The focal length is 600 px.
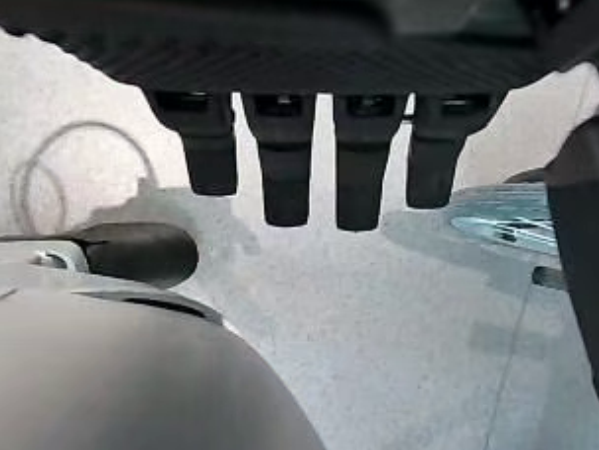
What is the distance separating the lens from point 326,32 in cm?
6.1

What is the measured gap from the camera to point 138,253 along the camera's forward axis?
22.69 inches

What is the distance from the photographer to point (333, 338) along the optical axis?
2.290 ft

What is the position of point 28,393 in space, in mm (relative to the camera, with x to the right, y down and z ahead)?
(-48, 30, 106)

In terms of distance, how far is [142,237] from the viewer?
58.5 cm

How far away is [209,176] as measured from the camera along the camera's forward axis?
0.14 meters

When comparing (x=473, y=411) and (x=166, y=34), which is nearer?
(x=166, y=34)

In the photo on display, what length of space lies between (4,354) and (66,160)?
1.684ft

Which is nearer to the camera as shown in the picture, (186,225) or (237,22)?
(237,22)

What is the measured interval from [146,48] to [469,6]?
0.03m

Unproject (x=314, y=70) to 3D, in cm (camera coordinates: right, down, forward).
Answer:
(0.2, -1.8, 7.3)

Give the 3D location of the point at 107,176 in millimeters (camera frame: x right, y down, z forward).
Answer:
(-188, -46, 607)

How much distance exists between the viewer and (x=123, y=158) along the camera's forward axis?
2.004 ft

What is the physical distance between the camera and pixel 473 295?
2.636 ft

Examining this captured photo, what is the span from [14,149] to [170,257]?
0.568ft

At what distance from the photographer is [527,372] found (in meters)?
0.89

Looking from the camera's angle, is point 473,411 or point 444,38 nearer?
point 444,38

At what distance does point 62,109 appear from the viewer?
594 millimetres

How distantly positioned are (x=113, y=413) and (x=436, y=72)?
0.262 ft

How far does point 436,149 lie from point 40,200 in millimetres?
529

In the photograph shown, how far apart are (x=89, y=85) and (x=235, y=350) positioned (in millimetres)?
516
